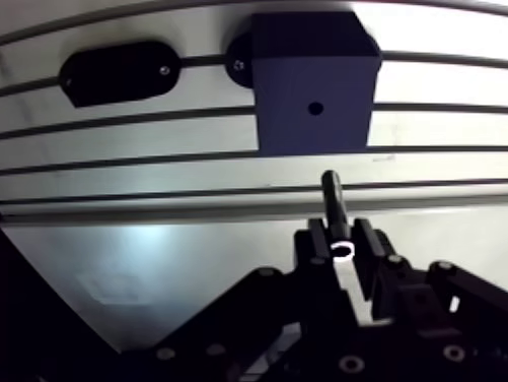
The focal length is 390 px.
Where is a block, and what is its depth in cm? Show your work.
Location: (313, 96)
Edges: (251, 85), (376, 80)
Apparent size = √((376 − 251)² + (85 − 80)²) = 125 px
Actual size ≈ 7.4 cm
Depth = focal length × actual size / apparent size = 390 × 7.4 / 125 = 23.1 cm
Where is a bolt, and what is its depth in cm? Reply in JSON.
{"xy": [332, 198], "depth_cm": 18.4}
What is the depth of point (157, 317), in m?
0.593
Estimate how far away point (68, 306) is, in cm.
59.0
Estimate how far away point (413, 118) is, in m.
0.327
